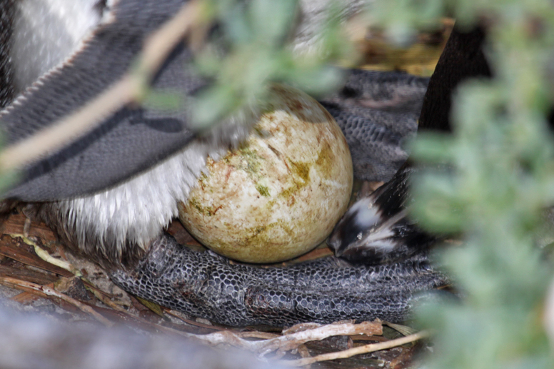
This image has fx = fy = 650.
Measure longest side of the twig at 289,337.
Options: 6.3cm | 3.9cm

6.3cm

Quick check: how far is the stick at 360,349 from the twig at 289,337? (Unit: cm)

2.3cm

